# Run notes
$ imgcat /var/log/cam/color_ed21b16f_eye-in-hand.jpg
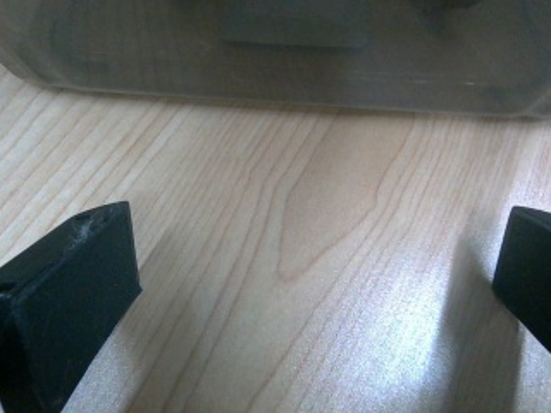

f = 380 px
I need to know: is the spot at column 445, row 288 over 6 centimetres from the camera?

yes

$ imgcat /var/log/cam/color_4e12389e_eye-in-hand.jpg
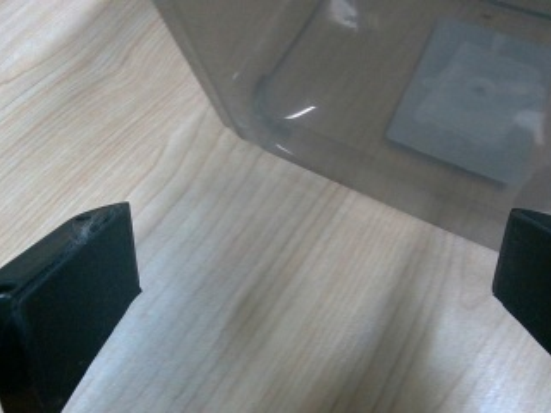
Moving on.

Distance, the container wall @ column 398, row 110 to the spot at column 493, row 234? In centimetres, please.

6.0 centimetres

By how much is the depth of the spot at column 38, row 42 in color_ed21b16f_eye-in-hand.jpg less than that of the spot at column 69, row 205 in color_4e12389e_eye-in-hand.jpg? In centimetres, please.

5.3 centimetres

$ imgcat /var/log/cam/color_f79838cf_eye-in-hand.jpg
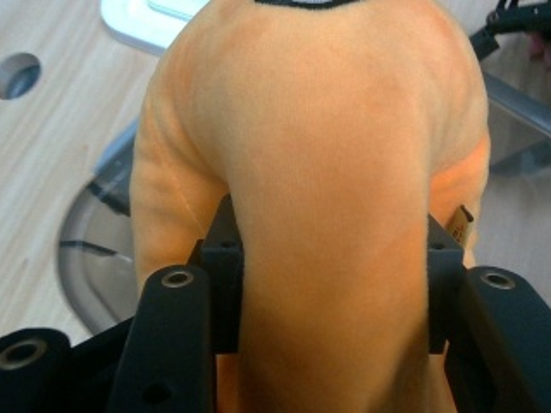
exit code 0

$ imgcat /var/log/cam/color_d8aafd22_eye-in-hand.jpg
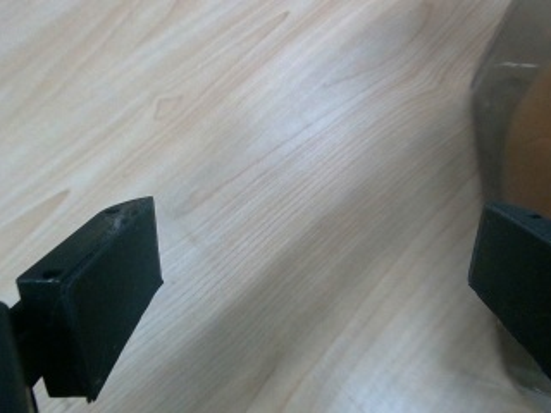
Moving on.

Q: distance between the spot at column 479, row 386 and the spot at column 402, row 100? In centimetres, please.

15.9 centimetres

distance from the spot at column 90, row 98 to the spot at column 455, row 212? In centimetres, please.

22.4 centimetres

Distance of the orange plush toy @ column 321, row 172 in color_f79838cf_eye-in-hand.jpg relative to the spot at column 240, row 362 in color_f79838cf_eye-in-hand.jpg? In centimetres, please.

4.4 centimetres

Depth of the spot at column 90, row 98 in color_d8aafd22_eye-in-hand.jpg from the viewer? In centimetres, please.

22.9 centimetres

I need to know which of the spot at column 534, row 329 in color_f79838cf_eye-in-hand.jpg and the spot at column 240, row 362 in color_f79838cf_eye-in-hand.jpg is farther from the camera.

the spot at column 240, row 362 in color_f79838cf_eye-in-hand.jpg

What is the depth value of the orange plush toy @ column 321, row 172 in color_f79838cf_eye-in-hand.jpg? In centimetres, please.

7.3 centimetres

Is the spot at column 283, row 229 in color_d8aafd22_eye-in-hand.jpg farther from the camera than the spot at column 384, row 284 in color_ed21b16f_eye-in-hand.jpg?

yes

